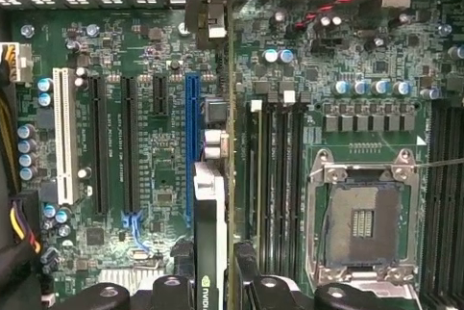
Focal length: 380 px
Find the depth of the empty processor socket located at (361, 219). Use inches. I'd say 10.2in.
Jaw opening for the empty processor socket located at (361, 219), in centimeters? I'd say 4.9cm.
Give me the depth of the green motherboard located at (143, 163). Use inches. It's 10.0in away.
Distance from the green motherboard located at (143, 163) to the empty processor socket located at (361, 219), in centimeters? Estimated: 15.4cm.
